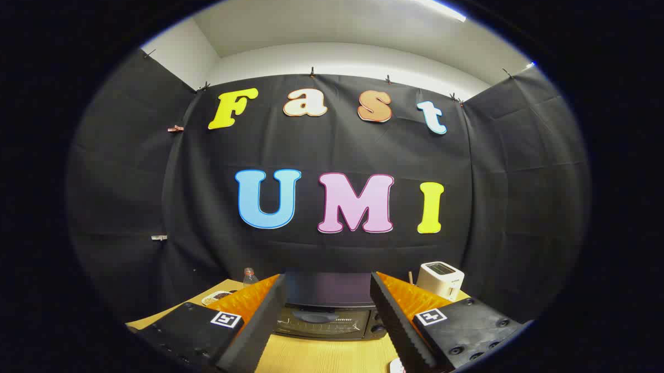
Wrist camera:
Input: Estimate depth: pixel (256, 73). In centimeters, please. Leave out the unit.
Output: 99.4
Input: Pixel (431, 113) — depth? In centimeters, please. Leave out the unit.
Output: 97.5
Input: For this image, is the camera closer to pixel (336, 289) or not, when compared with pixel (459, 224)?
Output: yes
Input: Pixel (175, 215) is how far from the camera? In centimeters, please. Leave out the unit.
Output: 74.6
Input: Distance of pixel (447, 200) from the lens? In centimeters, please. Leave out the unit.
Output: 87.1
